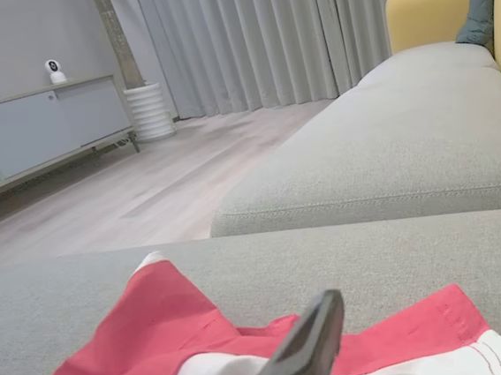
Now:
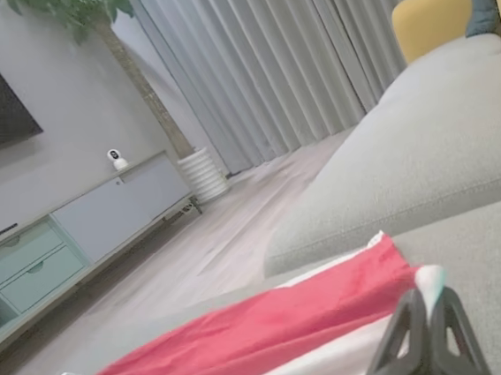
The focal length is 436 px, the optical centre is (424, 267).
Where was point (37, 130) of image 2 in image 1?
out of view
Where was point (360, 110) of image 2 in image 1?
[333, 87]
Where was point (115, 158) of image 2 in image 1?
[53, 70]
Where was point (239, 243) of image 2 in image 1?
[175, 193]
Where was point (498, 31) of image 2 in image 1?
[488, 45]
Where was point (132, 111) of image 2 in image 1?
[83, 24]
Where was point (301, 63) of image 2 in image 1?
[281, 23]
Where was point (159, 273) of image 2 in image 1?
[77, 205]
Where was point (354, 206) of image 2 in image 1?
[327, 182]
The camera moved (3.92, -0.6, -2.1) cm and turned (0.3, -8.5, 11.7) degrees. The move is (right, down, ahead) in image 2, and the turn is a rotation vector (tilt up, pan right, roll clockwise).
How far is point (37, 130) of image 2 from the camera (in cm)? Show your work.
Match in image 1: out of view, so can't triangulate
Depth by eye: about 243.1 cm
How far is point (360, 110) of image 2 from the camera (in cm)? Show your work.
Match in image 1: (333, 87)
Lens distortion: small
Corrected for the turn = (333, 87) rotated by (-0.3, 8.5, -11.7) degrees = (365, 109)
Shift in x = 365 - 360 = 5 px, too small to triangulate
Depth by eye: about 374.5 cm
